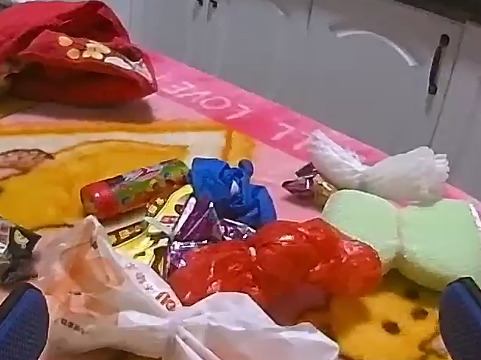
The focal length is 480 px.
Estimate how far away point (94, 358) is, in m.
0.248
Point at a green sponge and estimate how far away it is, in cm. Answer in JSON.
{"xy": [409, 238], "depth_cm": 32.9}
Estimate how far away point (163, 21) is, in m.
1.589
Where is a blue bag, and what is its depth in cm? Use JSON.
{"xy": [230, 191], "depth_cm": 38.3}
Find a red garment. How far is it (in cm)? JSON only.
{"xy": [60, 55], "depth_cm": 48.1}
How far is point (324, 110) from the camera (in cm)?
117.3
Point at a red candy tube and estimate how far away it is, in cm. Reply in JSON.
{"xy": [133, 189], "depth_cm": 36.7}
